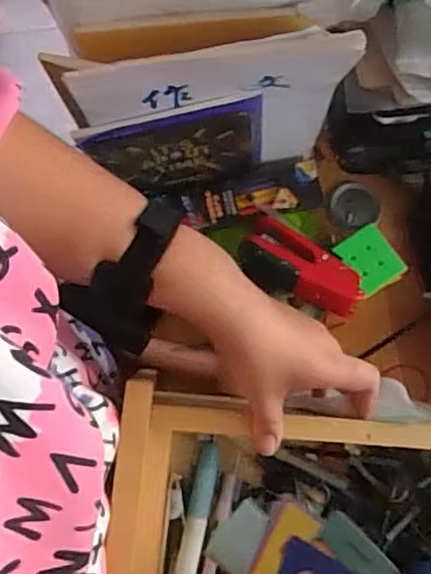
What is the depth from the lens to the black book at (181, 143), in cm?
52.6
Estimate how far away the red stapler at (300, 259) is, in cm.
56.1
